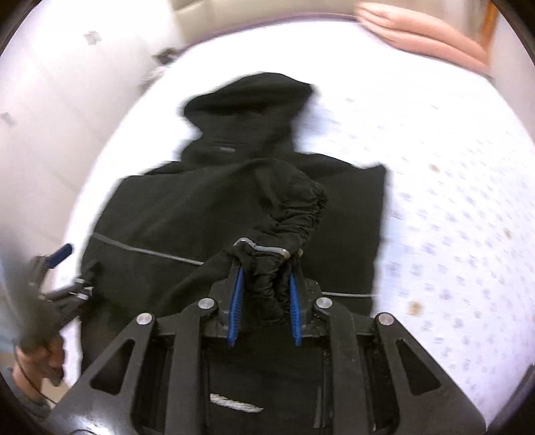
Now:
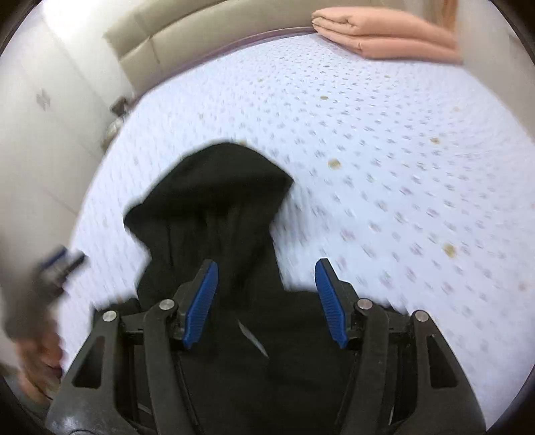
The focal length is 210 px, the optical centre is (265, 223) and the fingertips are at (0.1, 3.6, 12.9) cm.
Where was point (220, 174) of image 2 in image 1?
[269, 86]
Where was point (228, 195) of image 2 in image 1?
[270, 99]
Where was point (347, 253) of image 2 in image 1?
[350, 146]
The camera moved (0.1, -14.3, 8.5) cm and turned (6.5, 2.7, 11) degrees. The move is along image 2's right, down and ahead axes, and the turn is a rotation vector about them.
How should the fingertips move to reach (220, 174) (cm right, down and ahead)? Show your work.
In image 1: (269, 86)
Lens distortion: too large to triangulate
Depth by eye ≈ 25.2 cm
Right of the camera ≈ -5.5 cm
Down from the camera ≈ -6.1 cm
From the fingertips = (right, down, depth) - fingertips = (-5.5, -6.1, 25.2) - (0.1, 3.6, 12.9) = (-5.6, -9.7, 12.3) cm
Would the fingertips close on that exact spot? no
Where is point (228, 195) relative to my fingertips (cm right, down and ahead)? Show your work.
In image 1: (270, 99)
Lens distortion: too large to triangulate
Depth by eye ≈ 25.4 cm
Right of the camera = (x - centre x) · depth / focal length = (228 - 265) · 25.4 / 210 = -4.5 cm
Down from the camera = (y - centre y) · depth / focal length = (195 - 223) · 25.4 / 210 = -3.4 cm
From the fingertips = (right, down, depth) - fingertips = (-4.5, -3.4, 25.4) - (0.1, 3.6, 12.9) = (-4.6, -7.0, 12.5) cm
Would the fingertips close on that exact spot? no
